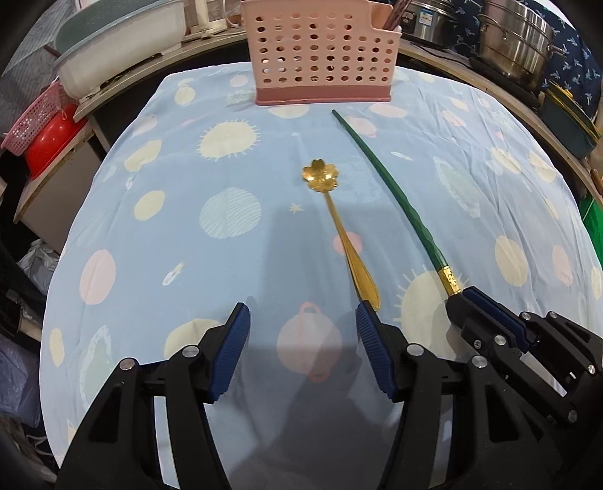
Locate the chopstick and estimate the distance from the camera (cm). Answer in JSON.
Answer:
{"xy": [395, 189], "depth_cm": 16.9}

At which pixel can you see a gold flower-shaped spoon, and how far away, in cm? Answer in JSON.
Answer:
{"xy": [339, 226], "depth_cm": 15.4}

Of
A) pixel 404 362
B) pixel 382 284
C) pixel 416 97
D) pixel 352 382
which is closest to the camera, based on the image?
pixel 404 362

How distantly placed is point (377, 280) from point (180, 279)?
0.12m

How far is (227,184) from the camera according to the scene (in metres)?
0.18

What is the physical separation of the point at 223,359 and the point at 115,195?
8.38 inches

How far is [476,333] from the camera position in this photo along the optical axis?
89 mm

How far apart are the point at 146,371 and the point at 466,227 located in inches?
8.64

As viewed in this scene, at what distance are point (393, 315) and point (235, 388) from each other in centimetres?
9.5

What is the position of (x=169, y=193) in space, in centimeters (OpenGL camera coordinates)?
(-11.6, 4.5, -17.5)

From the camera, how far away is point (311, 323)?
121mm

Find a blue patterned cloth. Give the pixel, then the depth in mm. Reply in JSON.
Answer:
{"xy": [189, 188], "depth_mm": 177}

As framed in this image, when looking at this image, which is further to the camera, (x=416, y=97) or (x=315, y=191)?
(x=416, y=97)

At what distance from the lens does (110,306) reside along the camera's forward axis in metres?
0.12

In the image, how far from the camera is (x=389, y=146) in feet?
0.65

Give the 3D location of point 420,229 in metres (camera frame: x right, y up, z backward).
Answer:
(0.084, 0.011, -0.150)

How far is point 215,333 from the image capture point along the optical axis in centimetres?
8.9

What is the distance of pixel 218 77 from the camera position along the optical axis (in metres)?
0.29

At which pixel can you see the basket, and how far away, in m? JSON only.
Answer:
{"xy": [320, 60], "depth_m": 0.204}

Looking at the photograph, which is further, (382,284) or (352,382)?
(382,284)

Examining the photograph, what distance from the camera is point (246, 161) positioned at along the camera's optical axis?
0.629 feet
